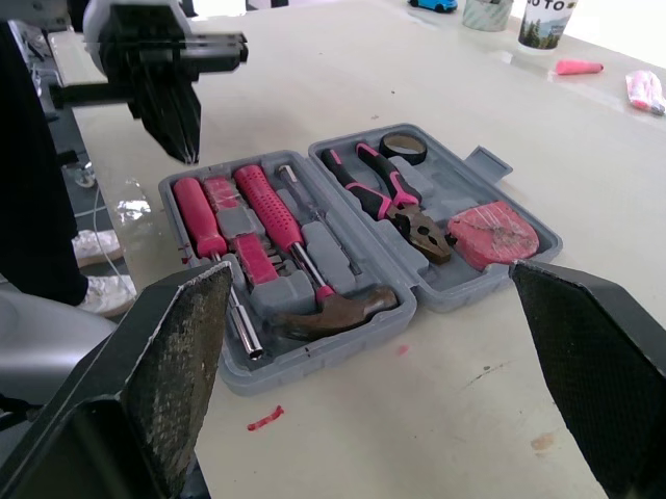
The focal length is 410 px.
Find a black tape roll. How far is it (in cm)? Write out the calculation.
Pixel: (401, 145)
Edge pixels: (381, 140), (425, 153)
Size in pixels = √((425 − 381)² + (153 − 140)²) = 46 px
True size ≈ 4.1 cm
Distance = focal length × true size ÷ size in pixels = 410 × 4.1 ÷ 46 = 36.5 cm
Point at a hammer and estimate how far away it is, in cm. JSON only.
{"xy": [340, 314], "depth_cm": 23.9}
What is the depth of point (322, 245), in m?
0.281
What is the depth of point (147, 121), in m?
0.250
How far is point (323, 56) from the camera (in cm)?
56.7
